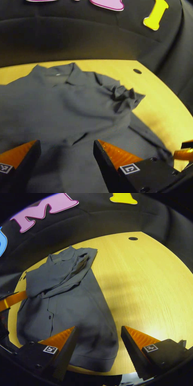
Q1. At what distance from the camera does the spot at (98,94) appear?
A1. Estimated at 36.0 centimeters.

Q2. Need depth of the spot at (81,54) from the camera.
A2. It's roughly 48.4 centimeters from the lens.

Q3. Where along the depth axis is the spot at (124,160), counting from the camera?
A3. It's roughly 9.3 centimeters from the lens.

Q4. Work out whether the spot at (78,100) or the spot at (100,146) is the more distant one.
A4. Farther: the spot at (78,100)

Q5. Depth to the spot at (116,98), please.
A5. Somewhere near 34.5 centimeters.

